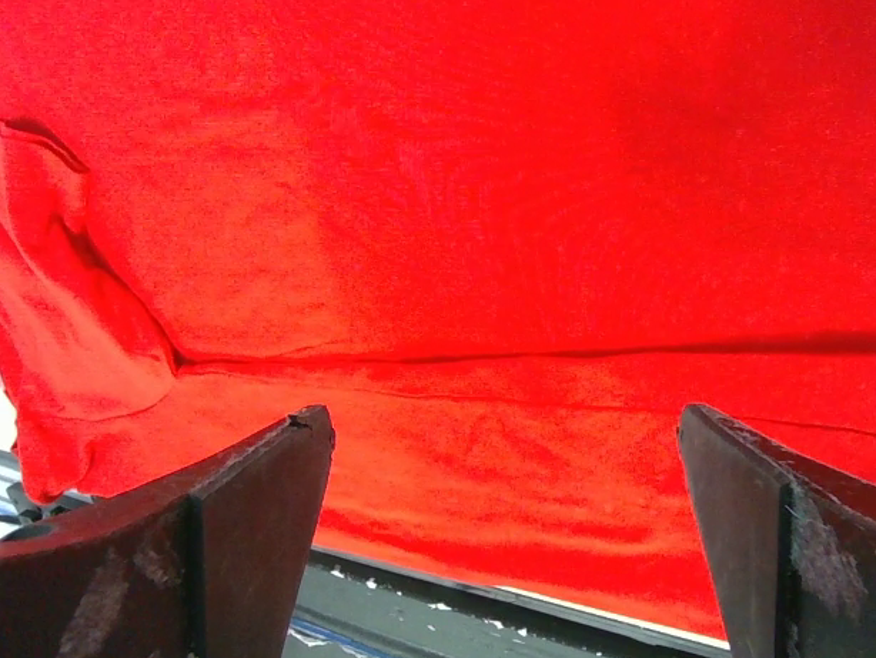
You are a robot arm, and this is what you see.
Input: Project the fingertip-to-red cloth located at column 512, row 217 vector onto the approach axis: how long is it?
1. 9.2 centimetres
2. 5.3 centimetres
Output: 1
Input: I need to line up with the red cloth located at column 512, row 217. How far sideways? Measure in centimetres.
Output: Right: 0.2 centimetres
